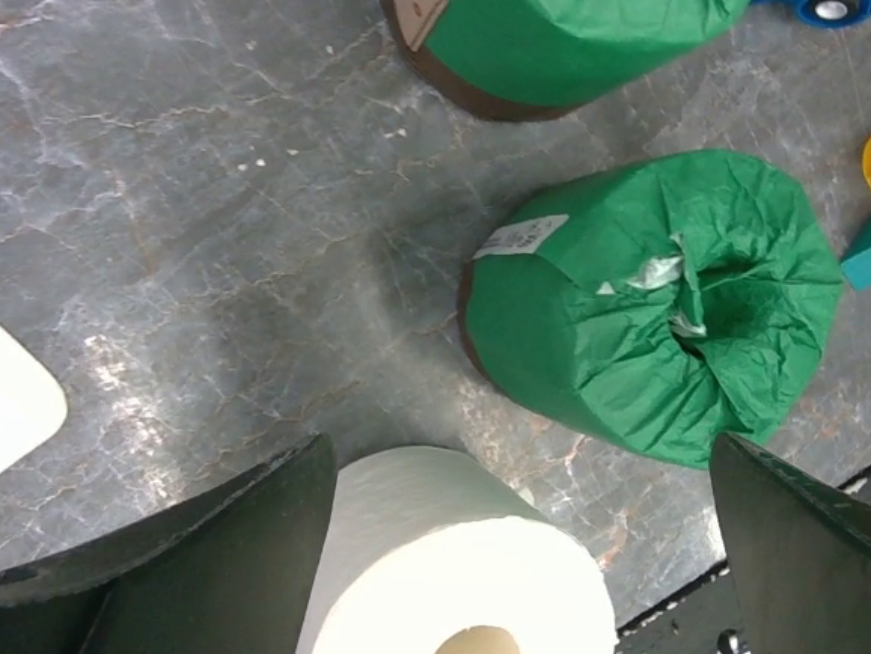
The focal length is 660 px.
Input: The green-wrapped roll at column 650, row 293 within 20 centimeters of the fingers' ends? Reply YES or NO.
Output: YES
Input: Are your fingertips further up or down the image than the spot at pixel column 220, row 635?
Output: up
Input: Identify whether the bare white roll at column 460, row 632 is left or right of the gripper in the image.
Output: left
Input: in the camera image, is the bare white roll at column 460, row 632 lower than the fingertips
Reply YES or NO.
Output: YES
